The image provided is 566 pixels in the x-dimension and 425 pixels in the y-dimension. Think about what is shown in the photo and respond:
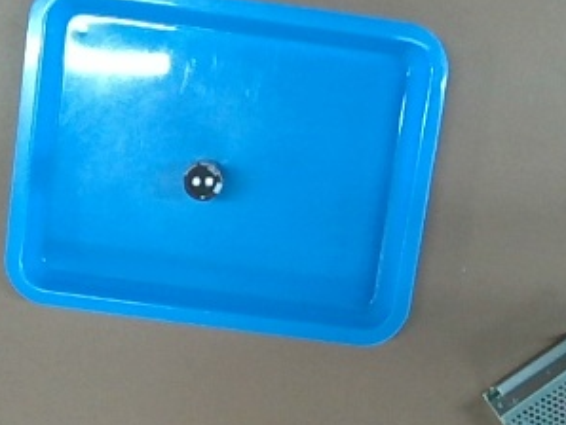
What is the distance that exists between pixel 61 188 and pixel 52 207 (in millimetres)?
18

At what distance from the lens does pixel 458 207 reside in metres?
0.638

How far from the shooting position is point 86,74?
23.63 inches

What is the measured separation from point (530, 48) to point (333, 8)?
170 mm

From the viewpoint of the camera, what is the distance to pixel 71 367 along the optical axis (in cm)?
63.3

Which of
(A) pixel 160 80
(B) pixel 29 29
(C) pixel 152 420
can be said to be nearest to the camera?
(B) pixel 29 29

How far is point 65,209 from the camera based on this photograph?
0.614 m

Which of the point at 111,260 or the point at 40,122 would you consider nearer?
the point at 40,122

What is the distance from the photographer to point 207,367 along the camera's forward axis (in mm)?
641

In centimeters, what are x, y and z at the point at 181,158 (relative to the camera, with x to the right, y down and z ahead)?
(-8.6, -4.5, 61.5)

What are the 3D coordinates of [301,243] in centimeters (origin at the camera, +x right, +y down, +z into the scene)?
(1.5, 2.7, 63.2)

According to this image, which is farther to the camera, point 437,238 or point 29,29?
point 437,238

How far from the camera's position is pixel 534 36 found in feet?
2.043

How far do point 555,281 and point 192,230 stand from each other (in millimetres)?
319

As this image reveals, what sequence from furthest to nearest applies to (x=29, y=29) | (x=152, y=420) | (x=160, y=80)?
(x=152, y=420) → (x=160, y=80) → (x=29, y=29)

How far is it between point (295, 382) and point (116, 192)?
22.6 centimetres

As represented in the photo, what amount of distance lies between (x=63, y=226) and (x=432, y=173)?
31.6cm

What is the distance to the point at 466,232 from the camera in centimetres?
64.1

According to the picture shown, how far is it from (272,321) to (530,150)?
0.263 metres

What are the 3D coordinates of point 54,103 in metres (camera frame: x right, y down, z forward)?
(-0.188, -0.090, 0.596)

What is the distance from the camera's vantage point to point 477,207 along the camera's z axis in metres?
0.639

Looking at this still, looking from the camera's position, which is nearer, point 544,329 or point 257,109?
point 257,109

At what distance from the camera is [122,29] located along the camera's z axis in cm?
59.7
